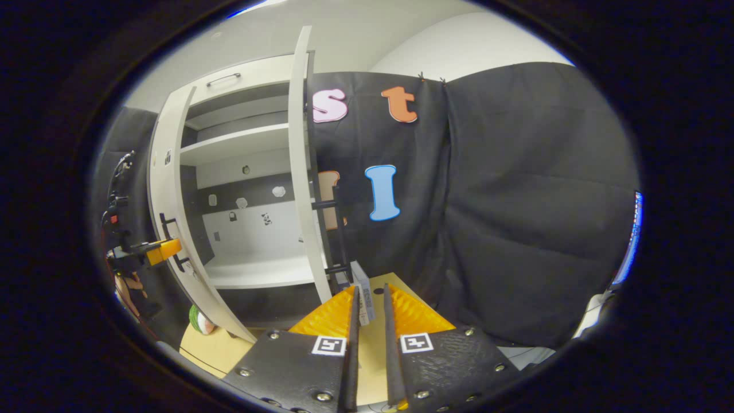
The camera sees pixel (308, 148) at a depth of 365 millimetres.
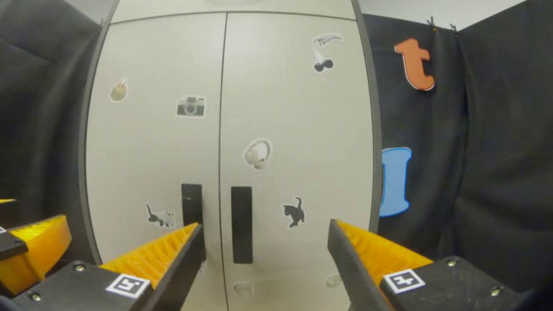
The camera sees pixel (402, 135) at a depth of 814 millimetres.
